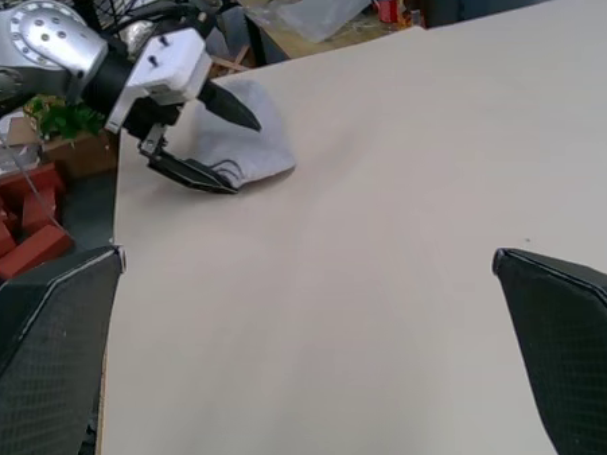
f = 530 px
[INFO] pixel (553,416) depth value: 8.7 cm
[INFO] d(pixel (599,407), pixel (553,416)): 1.4 cm
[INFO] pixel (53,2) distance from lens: 36.8 cm
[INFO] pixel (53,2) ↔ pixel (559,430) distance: 41.0 cm
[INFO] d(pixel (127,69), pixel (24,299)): 34.9 cm
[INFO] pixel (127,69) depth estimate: 38.1 cm
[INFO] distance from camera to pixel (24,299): 7.0 cm
